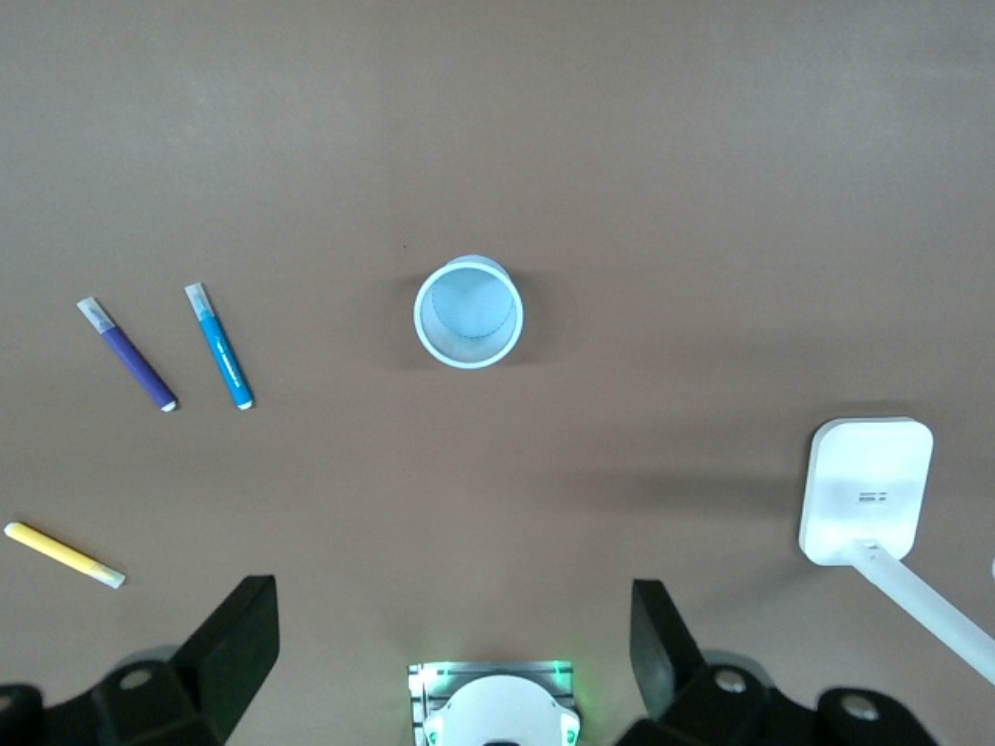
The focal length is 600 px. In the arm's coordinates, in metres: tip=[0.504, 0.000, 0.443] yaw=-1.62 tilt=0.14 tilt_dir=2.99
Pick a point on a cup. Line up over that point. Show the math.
Cup: pixel (468, 303)
Going straight down, the gripper lands at: (491, 322)
Offset right in the picture ≈ -0.022 m
Offset up in the picture ≈ 0.019 m
Picture right, in the arm's axes = (cos(yaw), sin(yaw)) = (cos(-1.62), sin(-1.62)) = (-0.049, -0.999)
Picture up, in the arm's axes = (-sin(yaw), cos(yaw)) = (0.999, -0.049)
Move = offset right × picture right + offset up × picture up = -0.022 × (-0.049, -0.999) + 0.019 × (0.999, -0.049) = (0.020, 0.021) m
Goal = tip + move = (0.504, 0.000) + (0.020, 0.021) = (0.524, 0.021) m
Distance to move = √(0.020² + 0.021²) = 0.029 m
Already lined up (within 0.02 m)? 0.029 ≥ 0.02, so no
